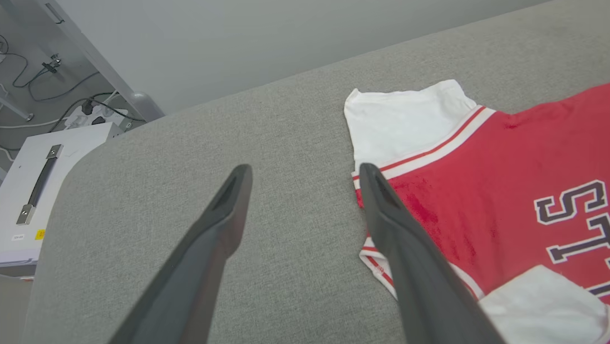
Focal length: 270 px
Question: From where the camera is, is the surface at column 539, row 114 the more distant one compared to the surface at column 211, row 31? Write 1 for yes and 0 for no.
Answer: 0

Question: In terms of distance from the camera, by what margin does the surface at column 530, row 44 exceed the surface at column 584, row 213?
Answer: 4.6 inches

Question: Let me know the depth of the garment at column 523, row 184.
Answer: 9.8 inches

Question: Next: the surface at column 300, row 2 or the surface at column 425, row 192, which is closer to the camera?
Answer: the surface at column 425, row 192

